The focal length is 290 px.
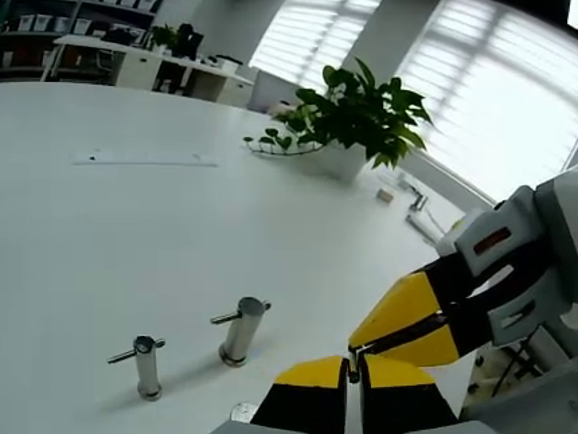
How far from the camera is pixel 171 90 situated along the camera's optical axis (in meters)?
3.27

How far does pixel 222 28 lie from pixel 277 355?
18.161ft

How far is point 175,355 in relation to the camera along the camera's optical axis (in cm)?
19.7

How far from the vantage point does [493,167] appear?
1788 mm

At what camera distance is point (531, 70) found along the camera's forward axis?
147.2cm

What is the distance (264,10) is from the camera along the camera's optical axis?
3.63 meters

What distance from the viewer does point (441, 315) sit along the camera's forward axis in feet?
0.38

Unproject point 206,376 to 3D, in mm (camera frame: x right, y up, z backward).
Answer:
(-71, -122, -192)

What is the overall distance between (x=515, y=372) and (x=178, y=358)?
84.40 inches

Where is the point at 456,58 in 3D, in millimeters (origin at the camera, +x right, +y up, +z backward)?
(1381, 1451, -1913)

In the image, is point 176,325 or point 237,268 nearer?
point 176,325

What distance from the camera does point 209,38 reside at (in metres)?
4.29

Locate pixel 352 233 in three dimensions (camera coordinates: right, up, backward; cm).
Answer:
(12.4, -3.1, -54.3)

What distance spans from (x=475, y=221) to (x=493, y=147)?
230.0cm

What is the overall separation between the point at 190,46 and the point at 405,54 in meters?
2.42

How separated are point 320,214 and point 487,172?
1.98m

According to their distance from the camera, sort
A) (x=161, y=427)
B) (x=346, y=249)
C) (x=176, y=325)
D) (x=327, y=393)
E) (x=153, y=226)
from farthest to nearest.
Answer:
1. (x=346, y=249)
2. (x=153, y=226)
3. (x=176, y=325)
4. (x=161, y=427)
5. (x=327, y=393)

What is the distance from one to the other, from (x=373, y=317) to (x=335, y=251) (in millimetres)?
331

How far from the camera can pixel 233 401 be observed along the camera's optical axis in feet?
0.60

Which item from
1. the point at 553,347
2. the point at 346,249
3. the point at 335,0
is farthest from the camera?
the point at 335,0

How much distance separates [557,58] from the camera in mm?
1279

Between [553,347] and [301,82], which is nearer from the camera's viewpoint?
[553,347]

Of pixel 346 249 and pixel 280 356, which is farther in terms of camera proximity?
pixel 346 249
